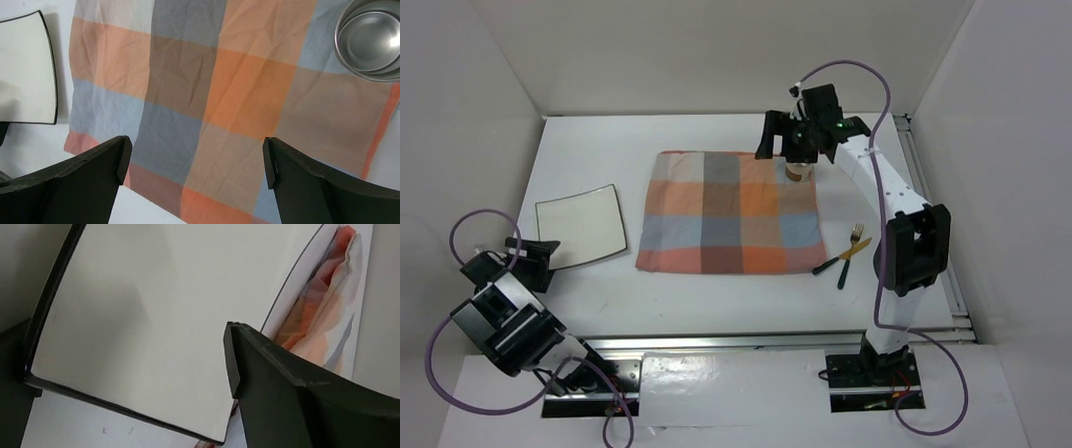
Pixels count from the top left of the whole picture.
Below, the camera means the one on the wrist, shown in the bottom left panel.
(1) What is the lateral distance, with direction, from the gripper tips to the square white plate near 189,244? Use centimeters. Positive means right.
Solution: +2.8
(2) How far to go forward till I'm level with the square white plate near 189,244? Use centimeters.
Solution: 7.4
